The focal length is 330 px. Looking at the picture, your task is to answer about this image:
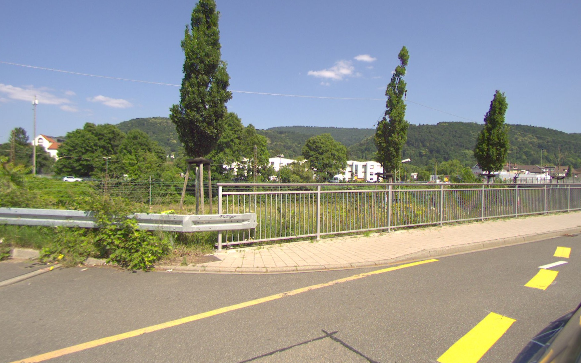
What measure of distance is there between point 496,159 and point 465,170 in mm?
1524

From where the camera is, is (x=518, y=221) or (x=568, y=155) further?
(x=568, y=155)

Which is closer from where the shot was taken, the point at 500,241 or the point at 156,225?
the point at 156,225

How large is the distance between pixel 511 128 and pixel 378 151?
25.1 ft

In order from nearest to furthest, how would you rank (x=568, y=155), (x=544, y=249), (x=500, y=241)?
(x=544, y=249) → (x=500, y=241) → (x=568, y=155)

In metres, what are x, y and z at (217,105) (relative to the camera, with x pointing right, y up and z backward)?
(-1.82, 1.82, -8.11)

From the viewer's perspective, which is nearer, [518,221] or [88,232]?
[88,232]

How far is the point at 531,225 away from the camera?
10.7 m

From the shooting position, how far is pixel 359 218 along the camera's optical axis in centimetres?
1029

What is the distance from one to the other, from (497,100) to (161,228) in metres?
16.2

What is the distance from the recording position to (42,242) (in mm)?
5756

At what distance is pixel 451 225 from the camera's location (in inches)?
415

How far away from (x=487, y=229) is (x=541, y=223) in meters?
3.00

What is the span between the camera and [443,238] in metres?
8.16

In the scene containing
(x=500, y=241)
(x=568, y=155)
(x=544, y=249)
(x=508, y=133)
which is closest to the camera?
(x=544, y=249)

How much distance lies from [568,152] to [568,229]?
482 inches

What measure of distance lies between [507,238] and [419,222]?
102 inches

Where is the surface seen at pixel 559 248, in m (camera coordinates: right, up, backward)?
(5.98, -1.44, -7.60)

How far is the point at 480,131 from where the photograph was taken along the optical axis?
641 inches

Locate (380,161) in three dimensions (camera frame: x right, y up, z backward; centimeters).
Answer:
(336, 72, -1257)

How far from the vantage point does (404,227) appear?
1028 cm

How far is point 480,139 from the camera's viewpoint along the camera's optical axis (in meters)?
16.1

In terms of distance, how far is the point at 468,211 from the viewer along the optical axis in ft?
40.3
